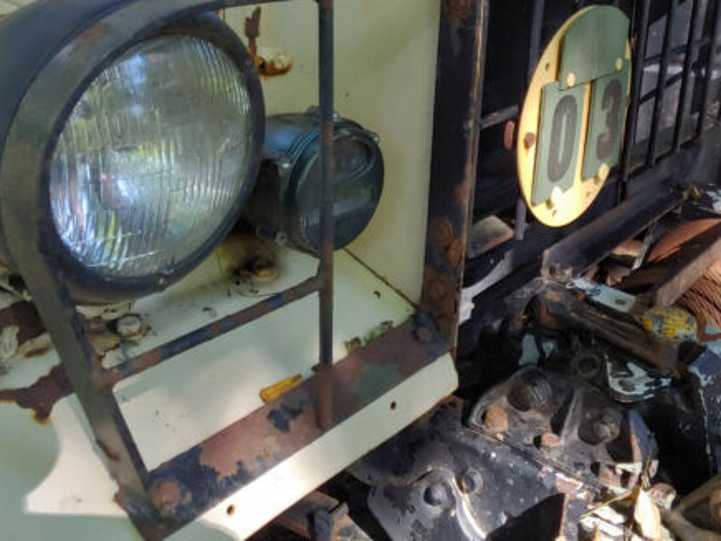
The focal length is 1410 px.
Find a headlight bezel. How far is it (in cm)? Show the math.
Position in the image: (55, 116)
Opposite edges: (45, 258), (174, 14)
Size in pixels = sqrt((174 - 45)^2 + (258 - 14)^2) = 276 px
Actual size ≈ 18.0 cm
Depth = focal length * actual size / size in pixels = 1410 * 18.0 / 276 = 92.0 cm
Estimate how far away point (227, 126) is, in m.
1.03
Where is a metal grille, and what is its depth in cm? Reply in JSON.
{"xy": [668, 52], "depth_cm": 149.4}
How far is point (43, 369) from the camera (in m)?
1.06
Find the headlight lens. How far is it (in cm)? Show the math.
Position in the image: (152, 157)
Opposite edges: (93, 268), (212, 43)
Size in pixels = sqrt((212 - 93)^2 + (268 - 43)^2) = 255 px
Actual size ≈ 17.8 cm
Depth = focal length * actual size / size in pixels = 1410 * 17.8 / 255 = 98.4 cm
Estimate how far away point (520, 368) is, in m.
1.32
